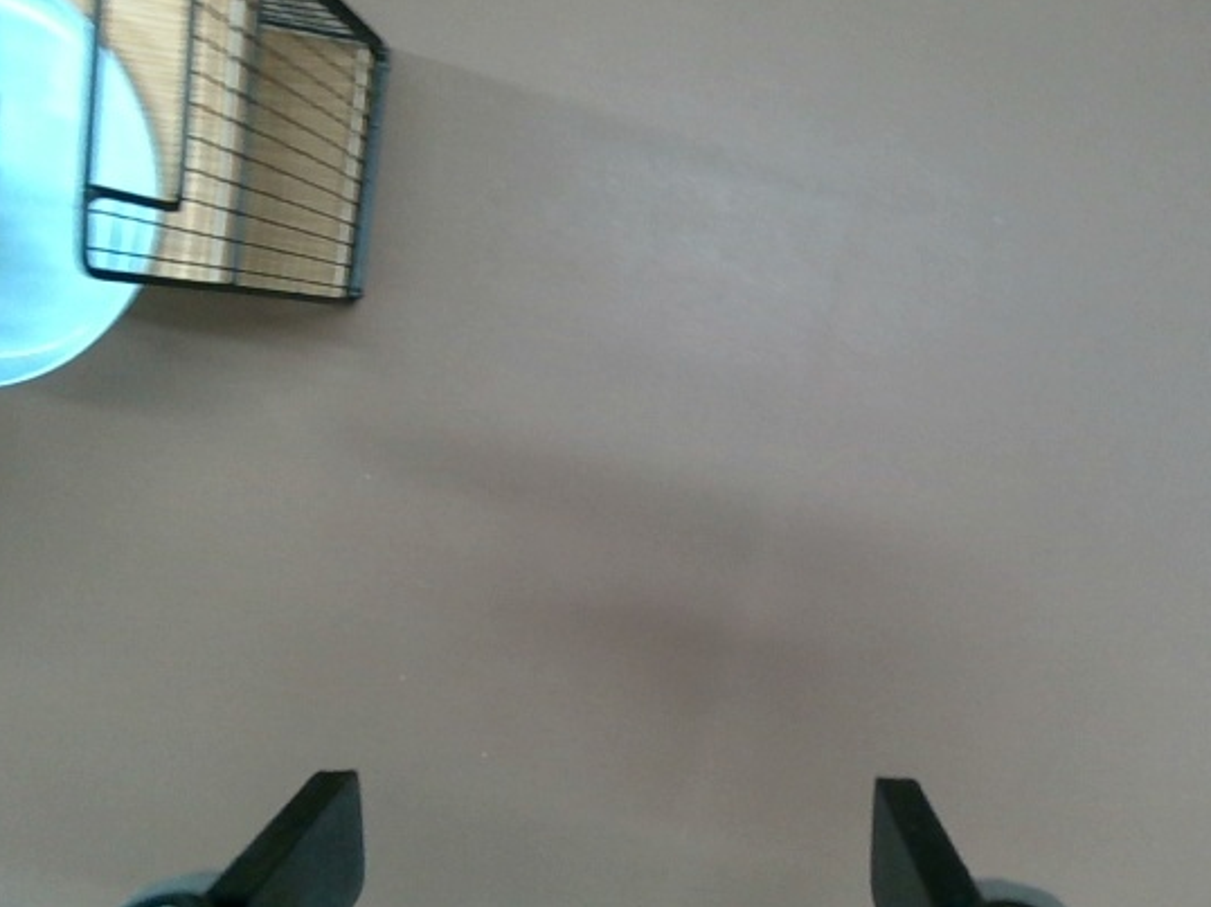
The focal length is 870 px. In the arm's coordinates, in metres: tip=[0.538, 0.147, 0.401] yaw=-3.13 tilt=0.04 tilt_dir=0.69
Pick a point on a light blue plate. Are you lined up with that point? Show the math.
Light blue plate: pixel (30, 309)
Where the gripper would land: (680, 486)
Error right in the image ~ -0.289 m
Error up in the image ~ 0.109 m
Image right, in the arm's axes = (cos(yaw), sin(yaw)) = (cos(-3.13), sin(-3.13)) = (-1.000, -0.012)
Image up, in the arm's axes = (-sin(yaw), cos(yaw)) = (0.012, -1.000)
Move = error right * image right + error up * image up = -0.289 * (-1.000, -0.012) + 0.109 * (0.012, -1.000) = (0.290, -0.106) m
Goal = tip + move = (0.538, 0.147) + (0.290, -0.106) = (0.828, 0.041) m
Distance to move = sqrt(0.290**2 + (-0.106)**2) = 0.309 m
Lined up (within 0.02 m)? 0.309 >= 0.02, so no
